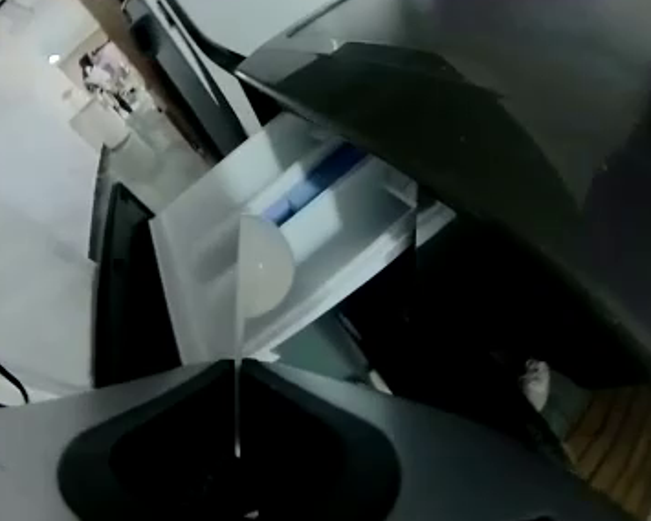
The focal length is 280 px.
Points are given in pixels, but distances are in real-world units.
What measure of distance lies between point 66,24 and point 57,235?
10.304 feet

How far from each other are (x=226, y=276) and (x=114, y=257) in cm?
7.7

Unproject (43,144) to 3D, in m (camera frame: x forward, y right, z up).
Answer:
(1.524, -2.500, 1.039)

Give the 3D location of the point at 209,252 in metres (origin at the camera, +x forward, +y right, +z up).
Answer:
(0.170, -0.074, 0.004)

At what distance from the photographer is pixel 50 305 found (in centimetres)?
110.7

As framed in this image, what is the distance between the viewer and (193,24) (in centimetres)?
36.1

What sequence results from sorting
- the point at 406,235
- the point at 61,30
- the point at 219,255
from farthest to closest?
the point at 61,30, the point at 219,255, the point at 406,235

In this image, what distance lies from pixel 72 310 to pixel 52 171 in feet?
4.588

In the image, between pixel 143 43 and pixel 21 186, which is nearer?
pixel 143 43

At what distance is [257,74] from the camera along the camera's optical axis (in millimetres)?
167

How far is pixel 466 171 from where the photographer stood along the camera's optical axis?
8.4cm

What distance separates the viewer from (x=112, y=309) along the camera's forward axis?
12.2 centimetres

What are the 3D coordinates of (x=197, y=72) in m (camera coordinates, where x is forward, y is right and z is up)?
(0.492, -0.267, 0.427)

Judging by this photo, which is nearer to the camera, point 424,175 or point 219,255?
point 424,175

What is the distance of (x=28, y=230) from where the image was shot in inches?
44.35

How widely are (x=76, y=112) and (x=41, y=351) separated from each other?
327.0 cm

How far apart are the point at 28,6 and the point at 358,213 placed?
4.598 metres

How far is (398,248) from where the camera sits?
0.443 ft

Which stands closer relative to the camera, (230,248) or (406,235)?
(406,235)

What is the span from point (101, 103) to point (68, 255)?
247.2 centimetres

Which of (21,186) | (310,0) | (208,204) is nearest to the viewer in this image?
(208,204)

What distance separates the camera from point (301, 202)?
181 millimetres

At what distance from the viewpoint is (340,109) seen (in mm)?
115
